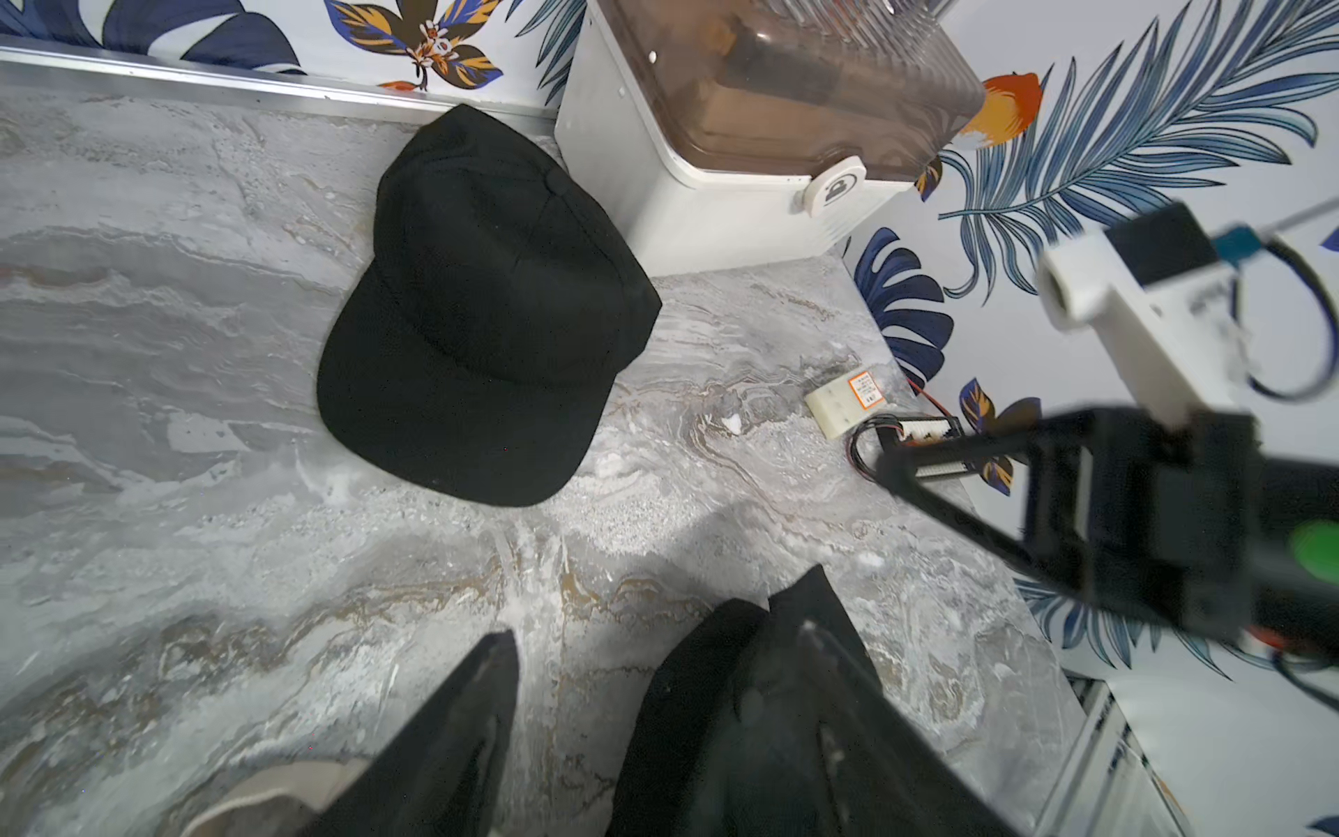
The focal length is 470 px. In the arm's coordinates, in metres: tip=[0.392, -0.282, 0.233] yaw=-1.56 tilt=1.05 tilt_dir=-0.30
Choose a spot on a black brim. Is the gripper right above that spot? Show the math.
Black brim: at (490, 440)
Going straight down, the gripper lands at: (477, 670)
Error right in the picture ~ -0.017 m (measured parallel to the ground, though from here the point appears right of the landing spot)
Error up in the picture ~ 0.120 m
Picture right, in the arm's axes = (cos(yaw), sin(yaw)) = (cos(-1.56), sin(-1.56)) = (0.011, -1.000)
Picture up, in the arm's axes = (-sin(yaw), cos(yaw)) = (1.000, 0.011)
Move = error right * picture right + error up * picture up = -0.017 * (0.011, -1.000) + 0.120 * (1.000, 0.011) = (0.120, 0.018) m
New position = tip + move = (0.392, -0.282) + (0.120, 0.018) = (0.512, -0.264) m
Length of the move = sqrt(0.120**2 + 0.018**2) = 0.121 m
Lined up (within 0.02 m)? 0.121 >= 0.02, so no
